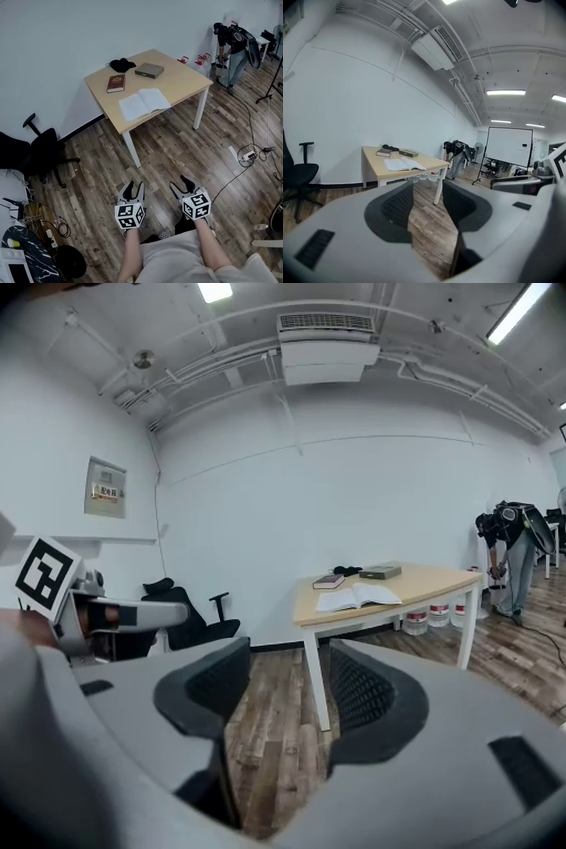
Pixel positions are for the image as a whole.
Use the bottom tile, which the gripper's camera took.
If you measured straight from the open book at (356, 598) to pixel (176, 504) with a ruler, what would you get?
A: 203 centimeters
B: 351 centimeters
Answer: A
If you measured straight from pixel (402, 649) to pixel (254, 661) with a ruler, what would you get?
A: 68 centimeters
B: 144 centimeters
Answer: B
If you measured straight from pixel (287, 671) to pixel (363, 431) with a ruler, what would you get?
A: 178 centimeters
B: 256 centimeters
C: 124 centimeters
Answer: B
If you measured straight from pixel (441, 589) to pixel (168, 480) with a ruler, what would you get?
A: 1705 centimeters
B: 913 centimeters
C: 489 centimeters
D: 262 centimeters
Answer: D
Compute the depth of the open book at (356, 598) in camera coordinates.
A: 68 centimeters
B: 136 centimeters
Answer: A
